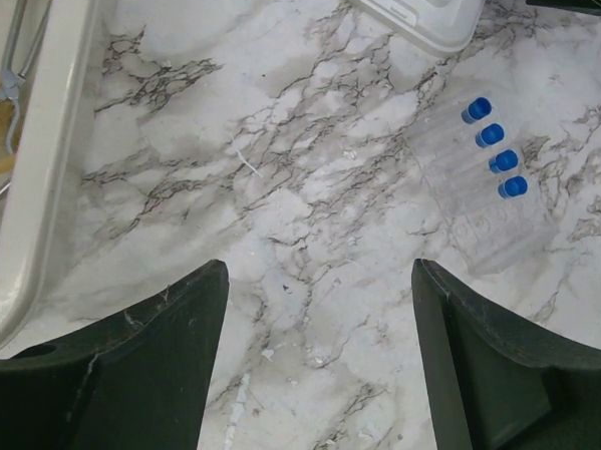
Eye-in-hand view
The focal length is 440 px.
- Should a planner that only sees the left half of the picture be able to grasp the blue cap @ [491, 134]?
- no
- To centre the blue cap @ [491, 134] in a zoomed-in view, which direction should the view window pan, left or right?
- right
